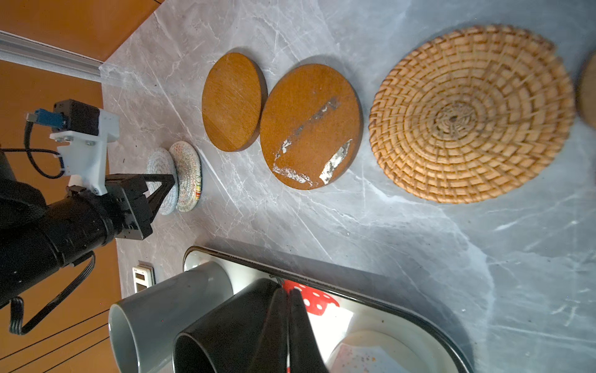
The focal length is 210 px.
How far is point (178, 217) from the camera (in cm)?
36.3
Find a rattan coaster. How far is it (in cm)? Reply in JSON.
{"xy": [472, 112], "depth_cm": 13.5}
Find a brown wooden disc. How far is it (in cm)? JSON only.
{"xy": [311, 121], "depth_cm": 19.4}
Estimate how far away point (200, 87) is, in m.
0.30
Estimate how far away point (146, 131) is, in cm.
41.0
